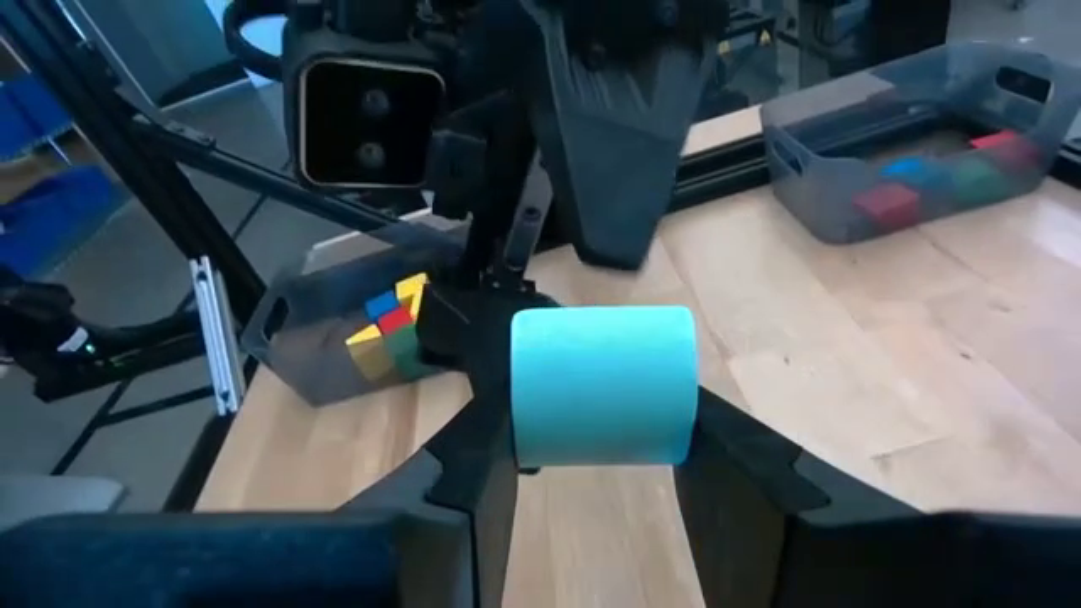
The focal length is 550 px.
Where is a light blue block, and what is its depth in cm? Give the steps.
Location: (602, 360)
Edges: (513, 388), (697, 384)
Apparent size = √((697 − 513)² + (388 − 384)²) = 184 px
True size ≈ 2.9 cm
Depth = focal length × true size ÷ apparent size = 550 × 2.9 ÷ 184 = 8.7 cm
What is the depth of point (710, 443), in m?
0.082
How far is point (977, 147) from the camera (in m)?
0.399
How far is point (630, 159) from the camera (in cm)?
11.0
